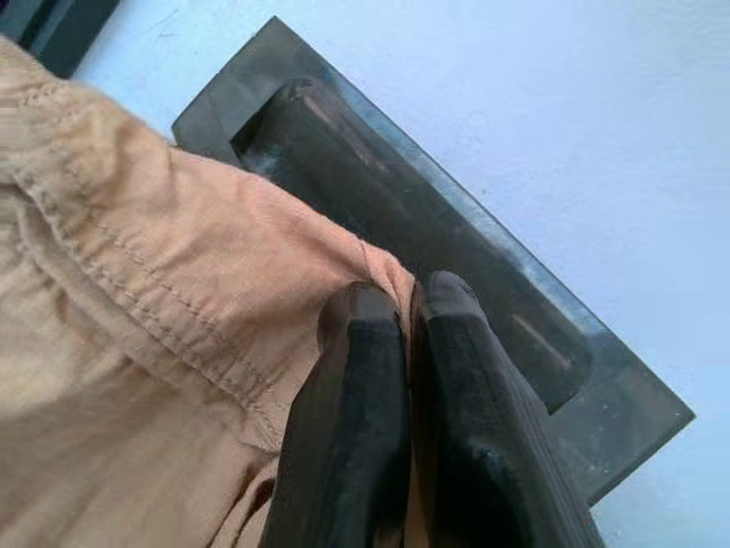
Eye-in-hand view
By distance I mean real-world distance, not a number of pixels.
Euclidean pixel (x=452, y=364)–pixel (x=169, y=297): 5.5 cm.
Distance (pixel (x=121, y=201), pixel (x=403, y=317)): 5.5 cm.
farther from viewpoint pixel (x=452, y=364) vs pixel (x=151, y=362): Pixel (x=151, y=362).
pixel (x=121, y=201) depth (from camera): 8.3 cm.
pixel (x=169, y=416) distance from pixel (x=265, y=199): 5.2 cm.
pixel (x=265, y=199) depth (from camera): 9.1 cm.
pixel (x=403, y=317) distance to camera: 8.8 cm.
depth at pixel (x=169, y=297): 8.7 cm.
